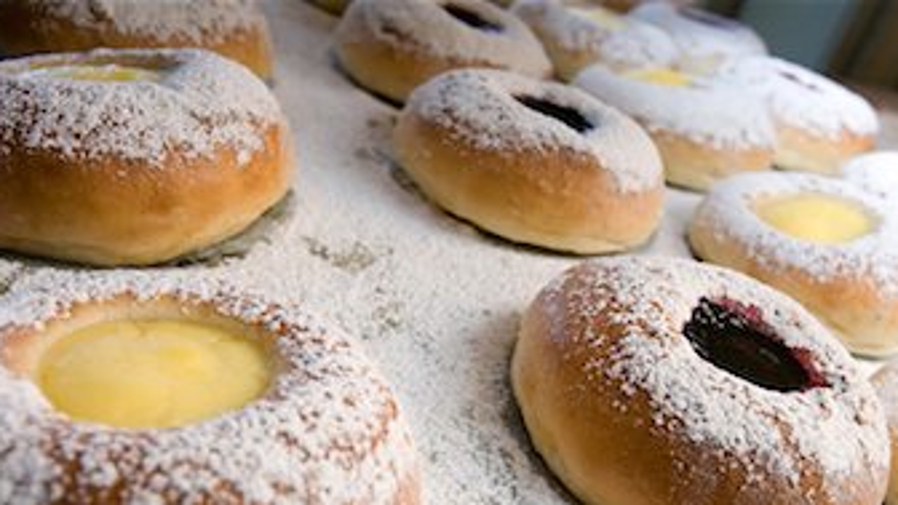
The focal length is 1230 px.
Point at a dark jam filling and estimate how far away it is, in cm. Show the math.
Position in the image: (749, 348)
Endpoints: (693, 316), (824, 386)
Span in the image = √((824 − 693)² + (386 − 316)²) = 149 px
Real span ≈ 3.7 cm
Depth = focal length × real span / span in the image = 1230 × 3.7 / 149 = 30.5 cm
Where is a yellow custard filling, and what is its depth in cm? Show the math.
Position in the image: (153, 372)
Endpoints: (36, 375), (271, 370)
Span in the image = √((271 − 36)² + (375 − 370)²) = 235 px
Real span ≈ 4.8 cm
Depth = focal length × real span / span in the image = 1230 × 4.8 / 235 = 25.1 cm
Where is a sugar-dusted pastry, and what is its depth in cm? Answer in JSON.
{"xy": [140, 487], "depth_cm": 21.9}
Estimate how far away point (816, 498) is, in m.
0.281
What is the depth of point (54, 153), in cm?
30.1
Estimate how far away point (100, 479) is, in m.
0.218
